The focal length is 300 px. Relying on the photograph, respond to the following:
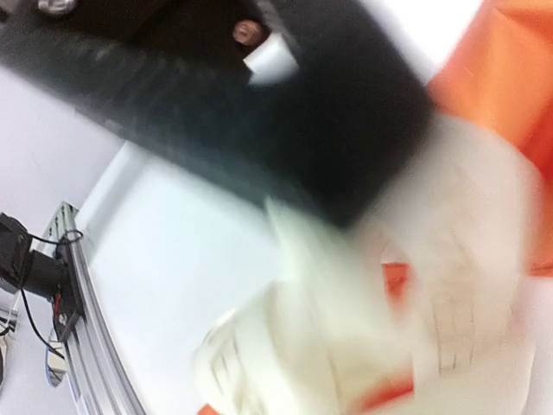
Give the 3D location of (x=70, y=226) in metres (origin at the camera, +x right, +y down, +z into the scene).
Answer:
(-0.370, 0.033, 0.467)

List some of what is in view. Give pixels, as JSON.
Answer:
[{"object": "ribbon", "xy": [346, 346]}]

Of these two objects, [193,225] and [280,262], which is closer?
[280,262]

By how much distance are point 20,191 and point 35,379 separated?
0.344 meters

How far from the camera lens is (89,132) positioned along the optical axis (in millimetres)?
465

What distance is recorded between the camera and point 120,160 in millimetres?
489

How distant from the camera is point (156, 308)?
0.848ft

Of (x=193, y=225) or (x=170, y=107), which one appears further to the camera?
(x=193, y=225)

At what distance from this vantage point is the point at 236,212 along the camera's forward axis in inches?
10.27

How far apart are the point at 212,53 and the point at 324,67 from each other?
56 mm

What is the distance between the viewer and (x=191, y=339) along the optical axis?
221 mm

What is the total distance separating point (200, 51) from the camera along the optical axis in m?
0.067

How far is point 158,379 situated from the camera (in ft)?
0.715

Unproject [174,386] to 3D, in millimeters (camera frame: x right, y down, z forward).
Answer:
(-79, 146, 207)

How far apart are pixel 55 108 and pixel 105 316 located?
0.368 metres

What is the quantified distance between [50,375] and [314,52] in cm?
49.1

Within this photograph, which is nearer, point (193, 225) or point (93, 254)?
point (193, 225)

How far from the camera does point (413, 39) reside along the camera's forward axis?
0.783ft
